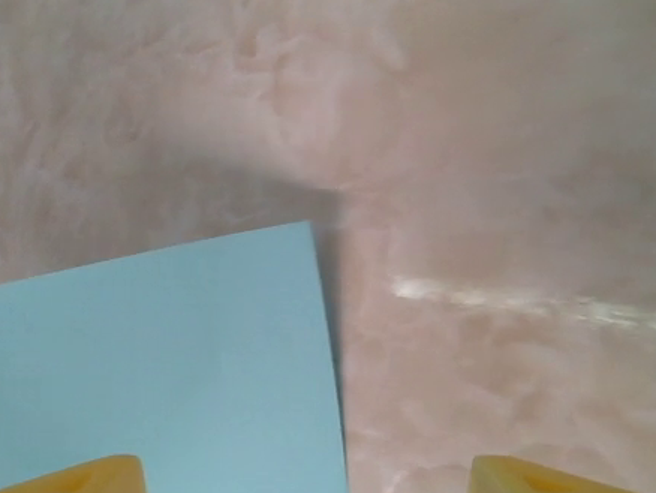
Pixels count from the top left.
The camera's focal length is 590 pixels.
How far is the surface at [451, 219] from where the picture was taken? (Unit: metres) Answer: 0.163 metres.
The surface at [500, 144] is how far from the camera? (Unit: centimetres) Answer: 15.5 centimetres.
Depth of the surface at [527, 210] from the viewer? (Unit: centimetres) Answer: 14.9 centimetres.
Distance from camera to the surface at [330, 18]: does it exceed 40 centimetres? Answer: No.
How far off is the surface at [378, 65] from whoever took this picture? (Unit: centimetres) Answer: 18.4 centimetres.
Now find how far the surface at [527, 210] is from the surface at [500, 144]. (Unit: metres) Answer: 0.019 metres.
